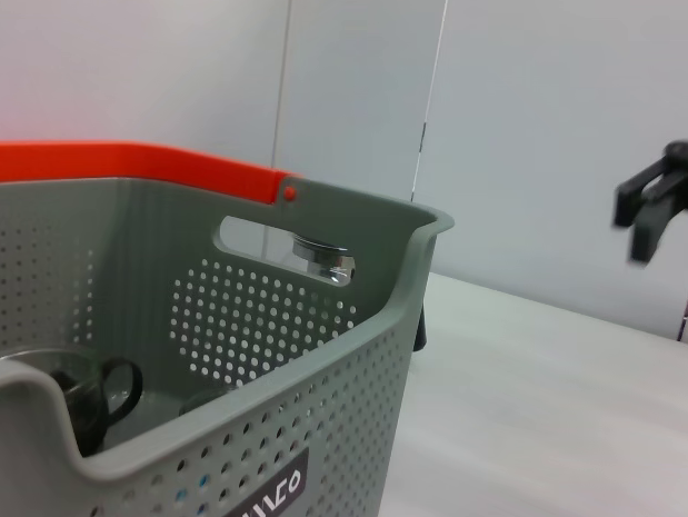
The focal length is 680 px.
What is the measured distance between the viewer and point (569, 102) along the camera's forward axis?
860 millimetres

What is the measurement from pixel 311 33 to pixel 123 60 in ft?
0.772

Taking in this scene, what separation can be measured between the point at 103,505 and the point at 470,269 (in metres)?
0.817

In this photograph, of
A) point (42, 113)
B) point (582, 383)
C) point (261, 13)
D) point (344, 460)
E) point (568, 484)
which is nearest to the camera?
point (344, 460)

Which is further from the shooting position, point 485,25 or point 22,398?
point 485,25

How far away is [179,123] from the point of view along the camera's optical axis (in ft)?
1.724

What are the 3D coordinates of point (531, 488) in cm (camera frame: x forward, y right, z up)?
(47.3, 13.0, -16.0)

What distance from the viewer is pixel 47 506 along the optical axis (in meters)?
0.164

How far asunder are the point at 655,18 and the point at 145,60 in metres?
0.610

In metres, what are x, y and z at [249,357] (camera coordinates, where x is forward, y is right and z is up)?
(0.473, -0.066, -0.069)

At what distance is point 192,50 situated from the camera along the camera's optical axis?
20.49 inches

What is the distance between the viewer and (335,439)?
296 mm

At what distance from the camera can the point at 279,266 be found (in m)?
0.460

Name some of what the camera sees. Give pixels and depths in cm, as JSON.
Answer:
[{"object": "bin", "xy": [211, 361], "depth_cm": 48.7}, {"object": "teacup", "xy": [90, 396], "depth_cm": 33.7}]

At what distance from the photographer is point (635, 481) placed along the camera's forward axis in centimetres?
50.0

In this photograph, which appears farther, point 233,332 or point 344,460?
point 233,332

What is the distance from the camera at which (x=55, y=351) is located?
1.230ft

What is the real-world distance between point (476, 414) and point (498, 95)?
19.19 inches
